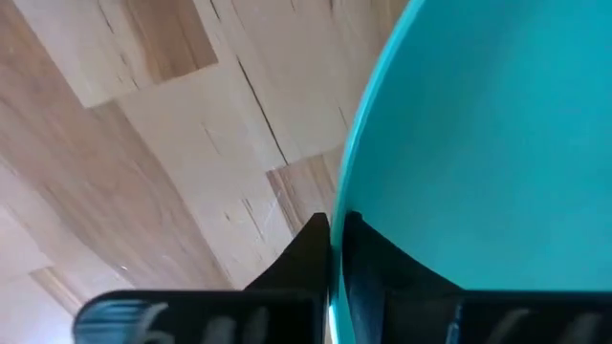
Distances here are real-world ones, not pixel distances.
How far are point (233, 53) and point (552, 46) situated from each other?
0.354 feet

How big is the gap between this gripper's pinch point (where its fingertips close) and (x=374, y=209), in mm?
15

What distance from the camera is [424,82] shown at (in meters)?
0.099

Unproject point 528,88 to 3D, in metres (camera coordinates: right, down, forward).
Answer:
(0.080, -0.031, 0.111)

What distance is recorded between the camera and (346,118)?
4.39 inches

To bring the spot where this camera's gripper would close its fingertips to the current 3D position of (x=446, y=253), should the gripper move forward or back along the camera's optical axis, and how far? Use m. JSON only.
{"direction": "forward", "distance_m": 0.021}

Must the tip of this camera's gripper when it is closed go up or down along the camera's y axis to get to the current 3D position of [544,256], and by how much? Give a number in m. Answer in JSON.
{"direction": "down", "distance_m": 0.020}

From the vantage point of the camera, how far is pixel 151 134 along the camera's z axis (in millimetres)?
105

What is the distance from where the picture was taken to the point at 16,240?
115 millimetres

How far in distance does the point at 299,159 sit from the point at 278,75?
31 mm

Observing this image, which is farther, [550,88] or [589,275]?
[589,275]

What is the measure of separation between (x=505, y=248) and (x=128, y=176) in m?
0.159

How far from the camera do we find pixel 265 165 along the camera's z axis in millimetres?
115

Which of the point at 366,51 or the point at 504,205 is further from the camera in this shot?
the point at 504,205

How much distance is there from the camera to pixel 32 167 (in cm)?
10.5

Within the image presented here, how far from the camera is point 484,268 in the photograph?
139mm

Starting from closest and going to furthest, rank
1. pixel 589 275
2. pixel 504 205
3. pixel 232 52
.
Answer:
pixel 232 52, pixel 504 205, pixel 589 275

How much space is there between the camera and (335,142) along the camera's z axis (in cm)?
11.5

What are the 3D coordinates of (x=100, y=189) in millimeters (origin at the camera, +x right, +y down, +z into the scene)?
(-75, 5, 111)

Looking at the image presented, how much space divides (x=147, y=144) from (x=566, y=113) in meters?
0.156

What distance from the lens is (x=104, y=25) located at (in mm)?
89

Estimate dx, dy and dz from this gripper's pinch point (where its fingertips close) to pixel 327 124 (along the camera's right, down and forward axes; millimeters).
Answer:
(-3, -37, 2)

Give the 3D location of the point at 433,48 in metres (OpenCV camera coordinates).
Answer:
(0.039, -0.039, 0.095)

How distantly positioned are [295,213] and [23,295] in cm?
11.8

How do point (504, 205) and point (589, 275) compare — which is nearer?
point (504, 205)

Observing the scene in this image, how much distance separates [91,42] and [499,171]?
15.0 centimetres

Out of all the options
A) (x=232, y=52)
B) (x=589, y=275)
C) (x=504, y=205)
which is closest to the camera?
(x=232, y=52)
